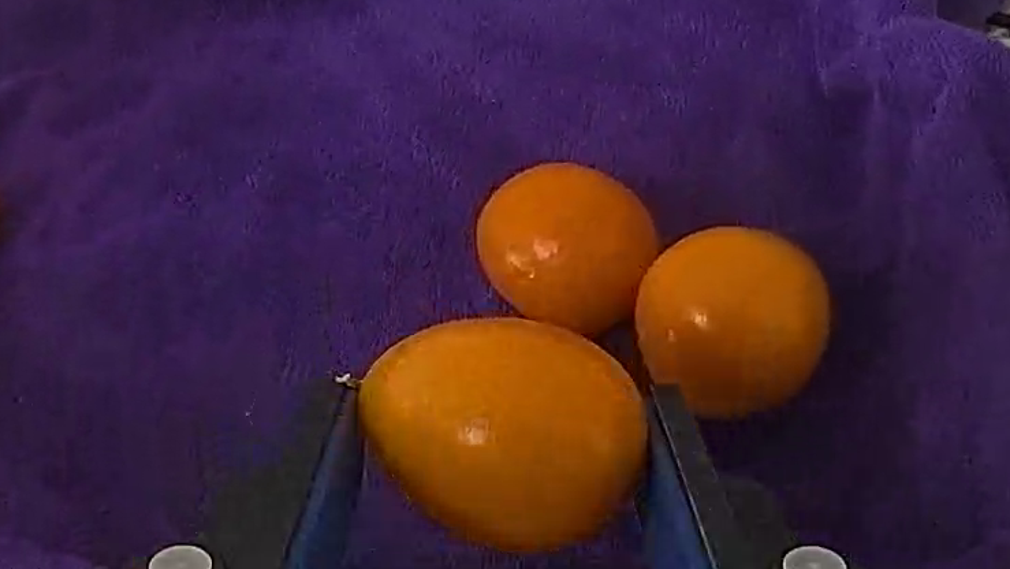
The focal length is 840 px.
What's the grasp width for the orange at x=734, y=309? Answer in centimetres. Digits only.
3.3
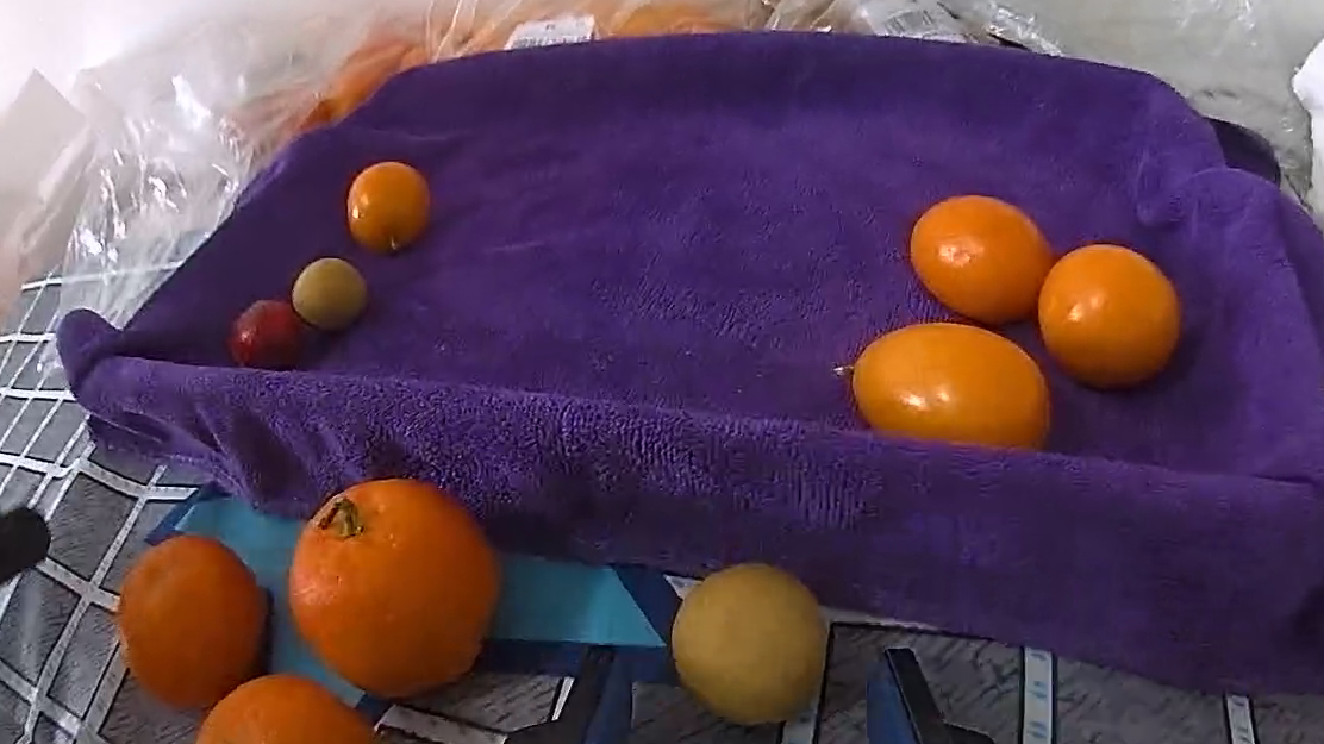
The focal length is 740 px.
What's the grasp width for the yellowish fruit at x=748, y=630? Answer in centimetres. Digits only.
2.5
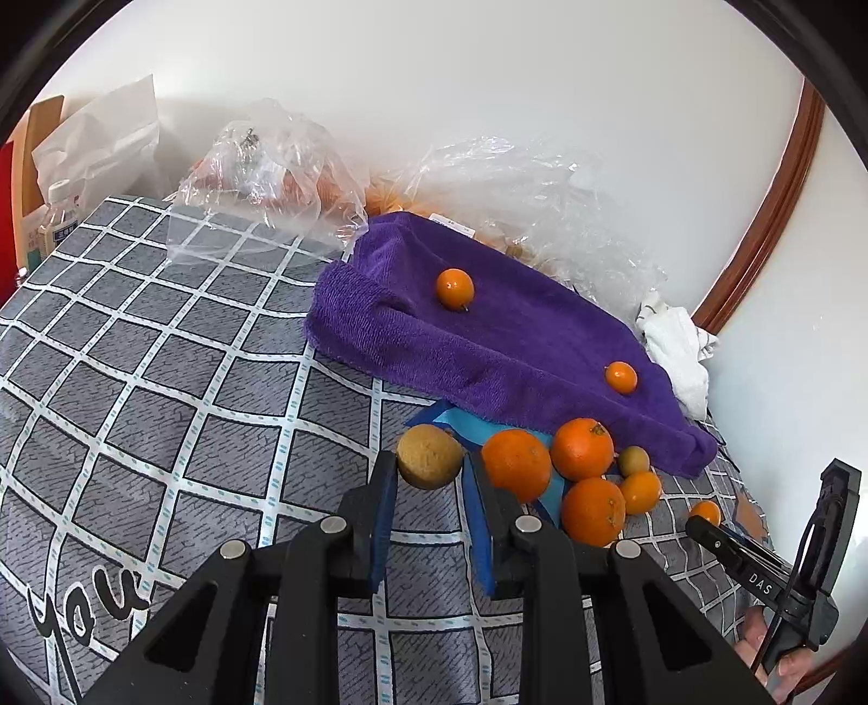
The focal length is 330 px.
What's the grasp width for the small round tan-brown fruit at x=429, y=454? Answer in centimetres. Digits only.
2.4
